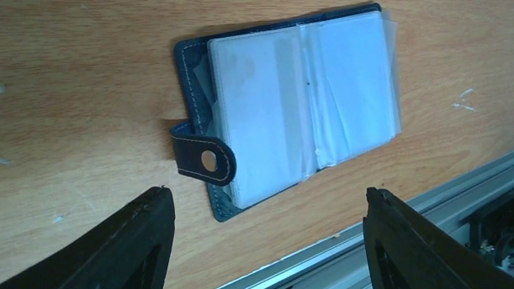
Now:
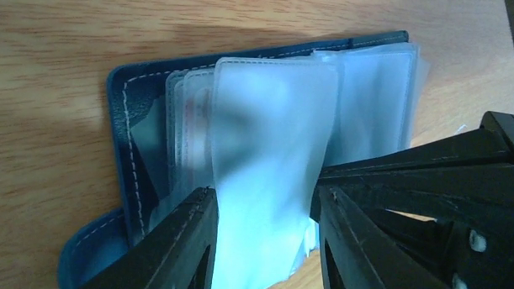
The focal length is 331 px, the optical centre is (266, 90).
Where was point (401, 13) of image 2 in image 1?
out of view
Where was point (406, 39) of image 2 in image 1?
[378, 9]
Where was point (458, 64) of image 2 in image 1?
[446, 32]
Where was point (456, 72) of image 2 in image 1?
[446, 39]
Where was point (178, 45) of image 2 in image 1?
[197, 12]
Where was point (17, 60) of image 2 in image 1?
[118, 18]
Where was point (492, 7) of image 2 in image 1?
out of view
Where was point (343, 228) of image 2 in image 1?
on the gripper
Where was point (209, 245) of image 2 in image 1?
on the gripper
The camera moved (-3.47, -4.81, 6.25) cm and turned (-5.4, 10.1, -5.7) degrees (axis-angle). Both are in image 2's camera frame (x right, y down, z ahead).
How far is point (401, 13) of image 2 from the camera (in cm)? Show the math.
Match in image 1: out of view, so can't triangulate
Depth by eye ≈ 18.2 cm
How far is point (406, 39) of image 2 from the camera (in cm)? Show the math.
Match in image 1: (378, 9)
Lens distortion: small
With the camera's turn undone = (378, 9) rotated by (5.4, -10.1, 5.7) degrees = (327, -12)
Disparity in x = 327 - 406 = -79 px
Pixels from centre = 327 - 266 = 61 px
Depth = (focal length · move right - pixels from centre · move ahead) / disparity = (331 · (-3.47) - 61 · 6.25) / (-79) = (-1148.57 - 381.25) / (-79) = -1529.82 / (-79) = 19.4 cm
